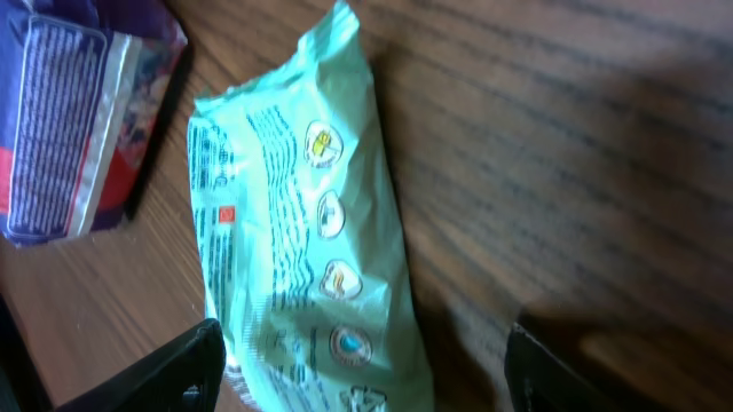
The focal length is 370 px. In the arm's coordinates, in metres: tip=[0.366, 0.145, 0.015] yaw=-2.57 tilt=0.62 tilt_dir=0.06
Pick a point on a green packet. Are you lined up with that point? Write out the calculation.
Green packet: pixel (299, 227)
Spot straight below the gripper: (362, 340)
Offset right in the image ≈ -0.019 m
Offset up in the image ≈ 0.028 m
Image right, in the arm's axes = (cos(yaw), sin(yaw)) = (cos(-2.57), sin(-2.57)) = (-0.841, -0.541)
Image up, in the arm's axes = (-sin(yaw), cos(yaw)) = (0.541, -0.841)
Move = offset right · image right + offset up · image up = -0.019 · (-0.841, -0.541) + 0.028 · (0.541, -0.841) = (0.031, -0.013) m
Target = tip + move = (0.366, 0.145) + (0.031, -0.013) = (0.397, 0.132) m
Distance to move = √(0.031² + (-0.013)²) = 0.034 m
Lined up (within 0.02 m)? 0.034 ≥ 0.02, so no
